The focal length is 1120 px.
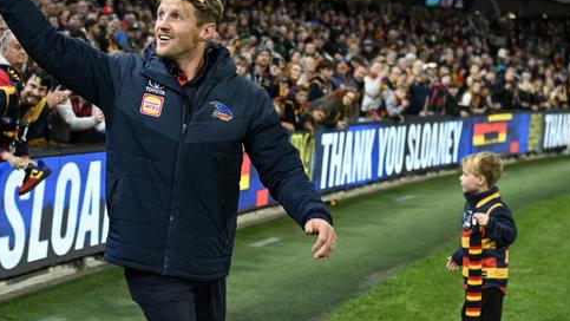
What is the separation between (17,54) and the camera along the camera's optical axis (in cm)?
914

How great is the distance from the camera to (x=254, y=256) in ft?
39.8

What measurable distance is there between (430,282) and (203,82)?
6.77m

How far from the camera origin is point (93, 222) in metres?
10.7

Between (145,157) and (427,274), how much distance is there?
726 centimetres

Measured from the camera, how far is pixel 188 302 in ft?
14.8

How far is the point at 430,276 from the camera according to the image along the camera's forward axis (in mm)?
11235

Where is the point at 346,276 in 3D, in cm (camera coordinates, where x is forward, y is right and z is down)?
(1134, 62, 118)

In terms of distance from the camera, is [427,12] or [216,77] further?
[427,12]

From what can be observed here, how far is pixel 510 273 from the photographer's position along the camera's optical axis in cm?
1159

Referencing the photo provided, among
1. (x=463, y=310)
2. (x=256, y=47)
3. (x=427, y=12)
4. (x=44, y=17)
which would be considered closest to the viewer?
(x=44, y=17)

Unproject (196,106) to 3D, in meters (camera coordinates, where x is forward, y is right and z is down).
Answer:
(4.51, -0.36, -0.22)

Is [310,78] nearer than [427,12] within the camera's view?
Yes

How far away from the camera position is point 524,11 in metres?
54.6

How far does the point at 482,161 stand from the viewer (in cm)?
675

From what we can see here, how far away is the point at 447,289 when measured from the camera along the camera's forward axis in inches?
418

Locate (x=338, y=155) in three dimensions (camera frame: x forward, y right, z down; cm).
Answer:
(1721, 82, -8)

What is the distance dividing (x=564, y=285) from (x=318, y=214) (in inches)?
278

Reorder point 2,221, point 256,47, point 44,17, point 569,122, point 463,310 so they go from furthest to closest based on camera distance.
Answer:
1. point 569,122
2. point 256,47
3. point 2,221
4. point 463,310
5. point 44,17

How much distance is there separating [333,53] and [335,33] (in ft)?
13.5

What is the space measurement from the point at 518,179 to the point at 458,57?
42.6 ft

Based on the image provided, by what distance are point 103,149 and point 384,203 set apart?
7.27 meters

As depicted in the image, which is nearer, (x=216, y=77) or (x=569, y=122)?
(x=216, y=77)
